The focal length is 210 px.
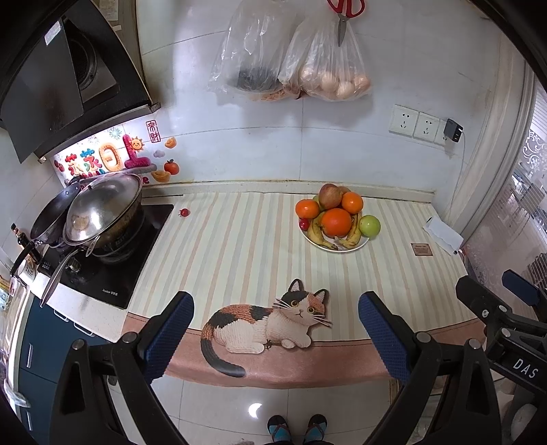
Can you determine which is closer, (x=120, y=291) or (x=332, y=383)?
(x=332, y=383)

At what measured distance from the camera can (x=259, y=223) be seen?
607 millimetres

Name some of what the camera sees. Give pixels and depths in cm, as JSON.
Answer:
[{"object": "lidded wok", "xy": [102, 212], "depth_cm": 42.3}, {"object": "small red tomato", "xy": [183, 212], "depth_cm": 64.1}, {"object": "white plate", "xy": [354, 246], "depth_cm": 50.5}, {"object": "red apple", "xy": [330, 195], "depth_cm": 50.9}, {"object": "small red fruit", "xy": [304, 224], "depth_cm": 54.1}, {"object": "green apple", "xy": [369, 225], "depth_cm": 48.9}]

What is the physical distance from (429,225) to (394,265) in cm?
23.7

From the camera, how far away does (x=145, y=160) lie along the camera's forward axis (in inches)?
24.70

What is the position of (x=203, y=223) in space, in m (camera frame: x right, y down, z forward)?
(-0.213, -0.026, 0.614)

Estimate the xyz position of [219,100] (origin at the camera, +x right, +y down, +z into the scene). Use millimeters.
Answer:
(-148, -358, 482)

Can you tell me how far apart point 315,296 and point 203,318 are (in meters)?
0.251

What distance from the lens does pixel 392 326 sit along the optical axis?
0.078 meters

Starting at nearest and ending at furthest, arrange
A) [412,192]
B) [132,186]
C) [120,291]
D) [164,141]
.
1. [120,291]
2. [132,186]
3. [164,141]
4. [412,192]

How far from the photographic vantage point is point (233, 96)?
18.59 inches

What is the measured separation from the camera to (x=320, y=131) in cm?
54.1

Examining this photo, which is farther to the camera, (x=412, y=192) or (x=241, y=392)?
(x=241, y=392)

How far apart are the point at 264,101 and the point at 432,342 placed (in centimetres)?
58.4

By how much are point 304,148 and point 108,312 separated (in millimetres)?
727

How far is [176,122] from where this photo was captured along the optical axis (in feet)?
1.731

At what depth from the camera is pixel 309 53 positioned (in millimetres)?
316

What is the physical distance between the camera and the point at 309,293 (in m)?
0.452
